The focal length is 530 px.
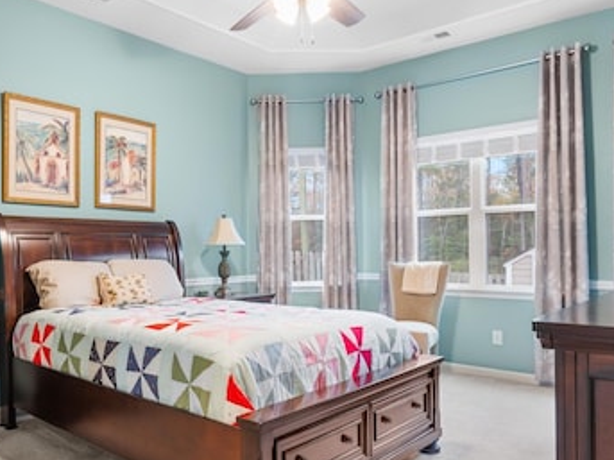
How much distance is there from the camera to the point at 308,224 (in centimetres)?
611

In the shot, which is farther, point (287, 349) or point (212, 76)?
point (212, 76)

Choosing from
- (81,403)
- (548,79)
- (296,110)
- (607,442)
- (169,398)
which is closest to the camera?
(607,442)

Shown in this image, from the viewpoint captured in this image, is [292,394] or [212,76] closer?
[292,394]

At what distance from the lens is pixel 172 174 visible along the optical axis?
4992 millimetres

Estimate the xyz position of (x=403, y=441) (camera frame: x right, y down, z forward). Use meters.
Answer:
(0.49, 1.13, 2.98)

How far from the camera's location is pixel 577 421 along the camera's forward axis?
1.19 metres

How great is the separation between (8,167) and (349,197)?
3.45 meters

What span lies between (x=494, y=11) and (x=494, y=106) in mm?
905

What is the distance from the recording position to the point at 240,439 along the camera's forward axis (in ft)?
6.92

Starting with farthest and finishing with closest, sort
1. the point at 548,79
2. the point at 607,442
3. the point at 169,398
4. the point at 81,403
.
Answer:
1. the point at 548,79
2. the point at 81,403
3. the point at 169,398
4. the point at 607,442

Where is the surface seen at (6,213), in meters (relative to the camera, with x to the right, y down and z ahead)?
(-2.21, -0.12, 3.58)

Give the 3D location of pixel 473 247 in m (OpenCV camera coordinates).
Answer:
(1.54, 0.18, 5.57)

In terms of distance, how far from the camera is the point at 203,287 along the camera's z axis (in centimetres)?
526

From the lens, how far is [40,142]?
3801mm

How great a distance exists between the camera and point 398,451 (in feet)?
9.54

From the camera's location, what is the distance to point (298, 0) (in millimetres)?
2873

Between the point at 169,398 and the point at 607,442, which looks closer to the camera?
the point at 607,442

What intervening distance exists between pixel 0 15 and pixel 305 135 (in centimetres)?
330

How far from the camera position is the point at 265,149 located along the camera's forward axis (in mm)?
5832

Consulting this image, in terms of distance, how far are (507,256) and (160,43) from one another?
3.81 m

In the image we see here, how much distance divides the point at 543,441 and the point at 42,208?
3774 mm

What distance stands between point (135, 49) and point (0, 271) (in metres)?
2.34
